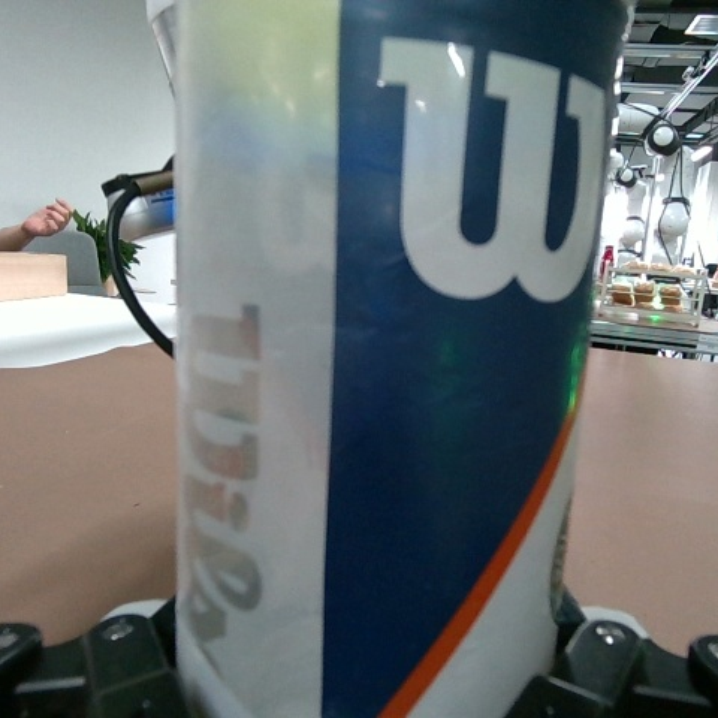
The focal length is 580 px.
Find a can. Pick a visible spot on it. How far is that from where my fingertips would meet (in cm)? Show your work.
Where the fingertips would meet: pixel (387, 584), depth ≈ 16.4 cm
Can: pixel (391, 163), depth ≈ 6.9 cm
Forward = object depth - fingertip depth = 6.9 - 16.4 = -9.5 cm
Right of the fingertips ≈ 0.6 cm
Down from the fingertips ≈ -8.6 cm
Straight-line distance = sqrt(forward^2 + right^2 + down^2) = sqrt((-9.5)^2 + 0.6^2 + (-8.6)^2) = 12.8 cm
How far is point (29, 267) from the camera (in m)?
1.27
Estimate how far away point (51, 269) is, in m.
1.34
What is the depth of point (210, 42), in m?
0.07
